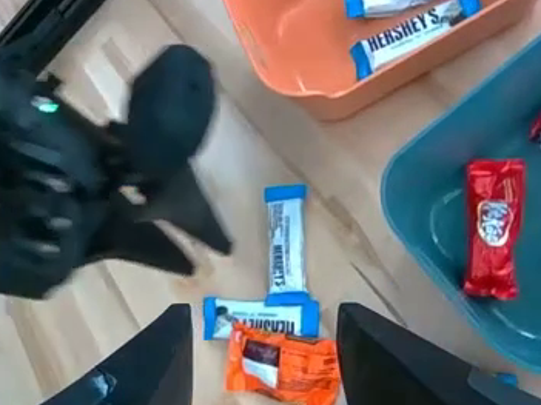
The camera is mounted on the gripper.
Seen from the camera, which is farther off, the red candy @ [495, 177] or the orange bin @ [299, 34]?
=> the orange bin
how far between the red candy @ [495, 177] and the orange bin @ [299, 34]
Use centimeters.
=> roughly 19.9 cm
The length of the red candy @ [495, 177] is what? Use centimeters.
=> roughly 8.7 cm
